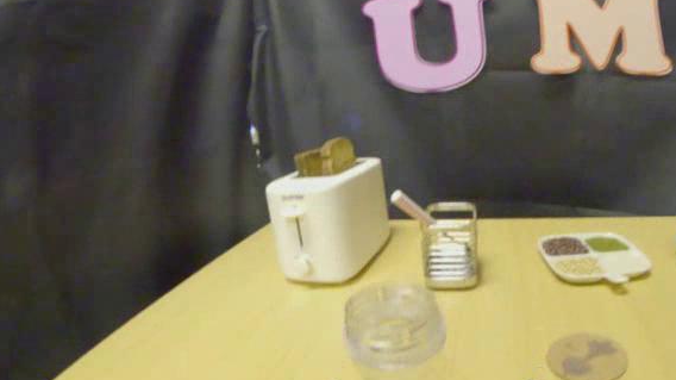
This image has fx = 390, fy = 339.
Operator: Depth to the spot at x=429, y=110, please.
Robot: It's 82.3 cm away.
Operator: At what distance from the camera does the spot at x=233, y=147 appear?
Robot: The spot at x=233, y=147 sits about 94.1 cm away.
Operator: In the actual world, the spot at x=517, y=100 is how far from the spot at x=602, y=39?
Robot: I'd say 25.9 cm.
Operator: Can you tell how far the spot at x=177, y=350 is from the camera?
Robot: That's 42.2 cm.
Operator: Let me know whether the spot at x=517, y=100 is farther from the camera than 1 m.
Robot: No
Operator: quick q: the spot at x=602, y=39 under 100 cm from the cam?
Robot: Yes
